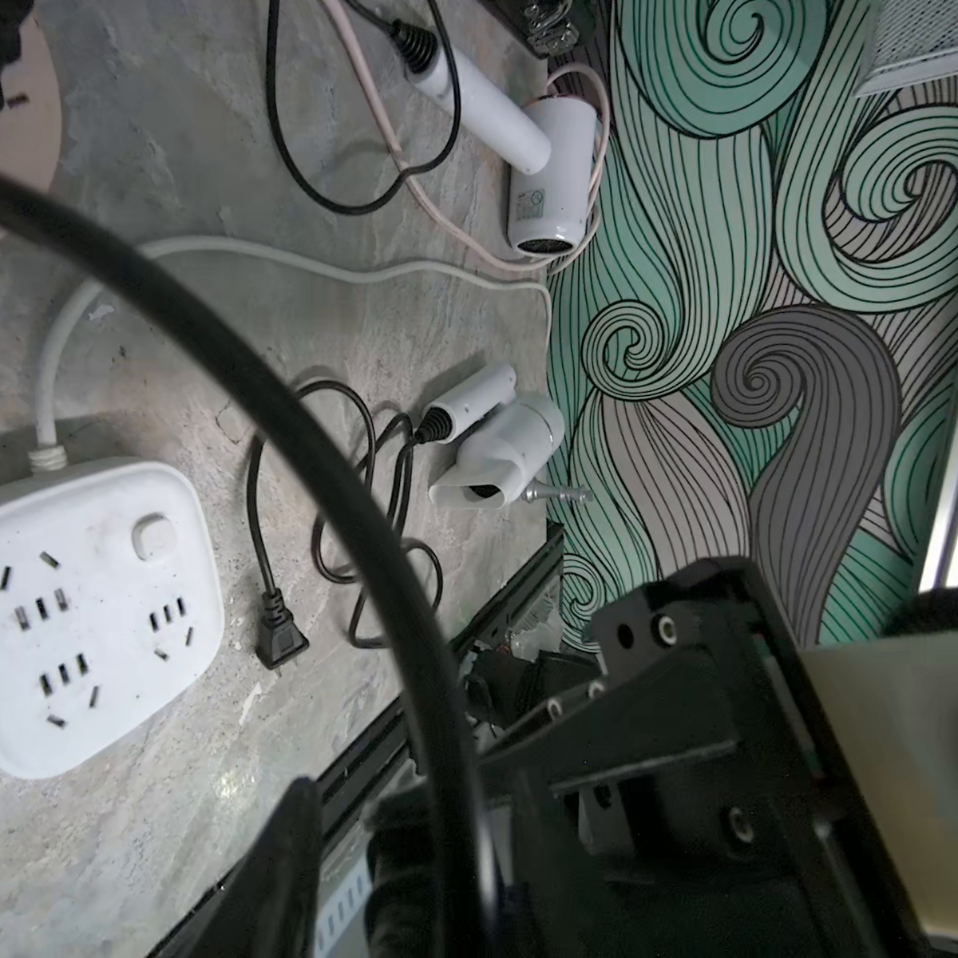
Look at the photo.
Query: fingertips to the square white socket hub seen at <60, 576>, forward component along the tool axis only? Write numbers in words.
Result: nine centimetres
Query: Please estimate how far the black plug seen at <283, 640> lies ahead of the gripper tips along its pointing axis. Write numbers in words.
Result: seventeen centimetres
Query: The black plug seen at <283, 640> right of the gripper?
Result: no
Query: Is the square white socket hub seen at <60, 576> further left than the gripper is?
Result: yes
